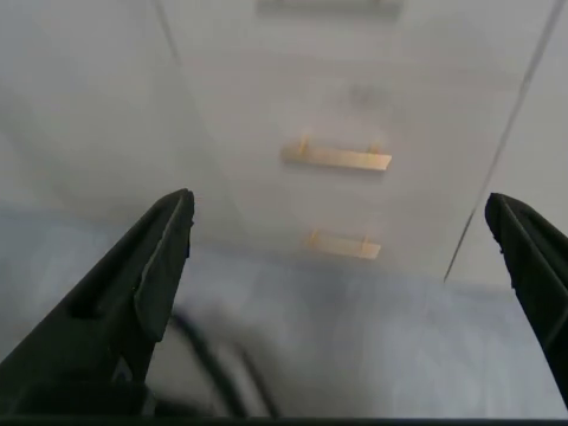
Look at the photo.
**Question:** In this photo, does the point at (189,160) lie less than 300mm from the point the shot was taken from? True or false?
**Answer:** False.

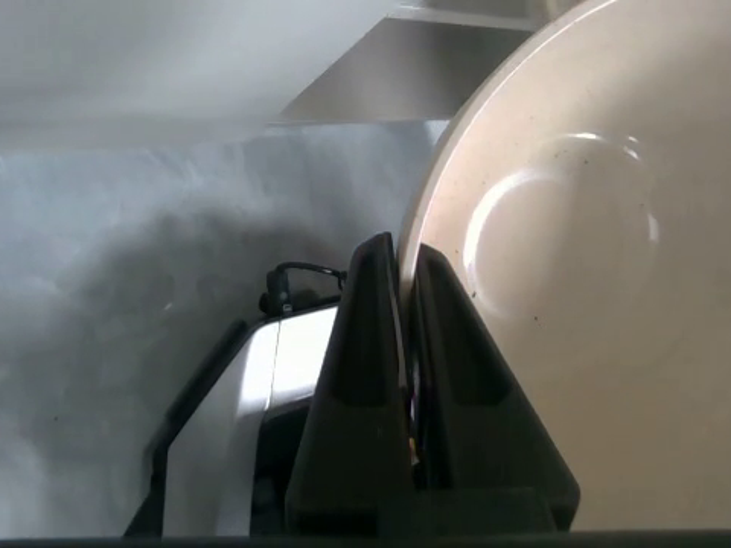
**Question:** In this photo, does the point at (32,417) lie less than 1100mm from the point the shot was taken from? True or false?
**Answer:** True.

